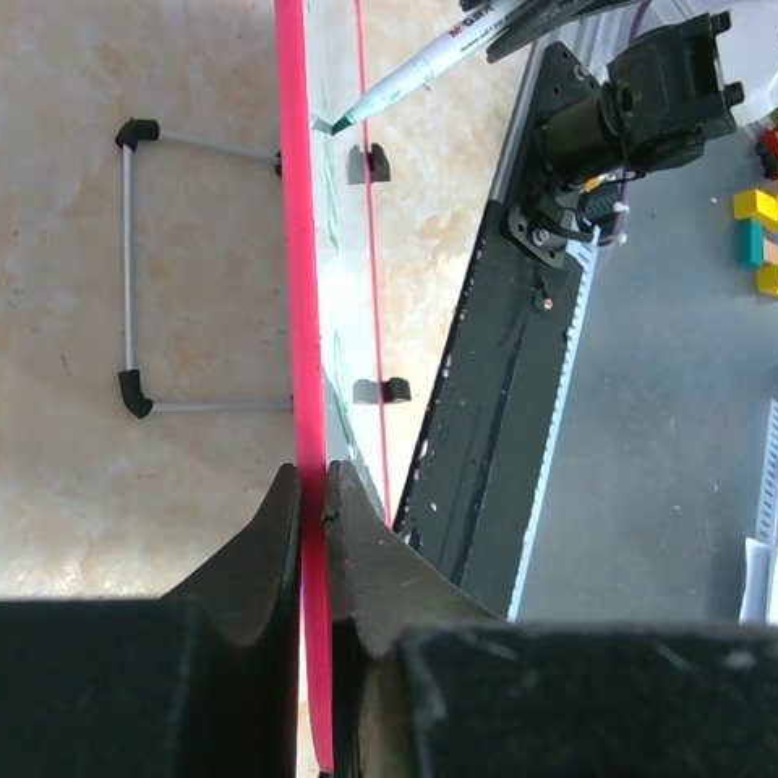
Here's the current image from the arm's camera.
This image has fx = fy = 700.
Question: tcp to the marker at (418, 65) along the approach axis, how far
In centimetres, please. A rough figure will do. Leave out the unit.
Answer: 13

Question: Side of the marker at (418, 65) with respect to the end effector: left or right?
Answer: right

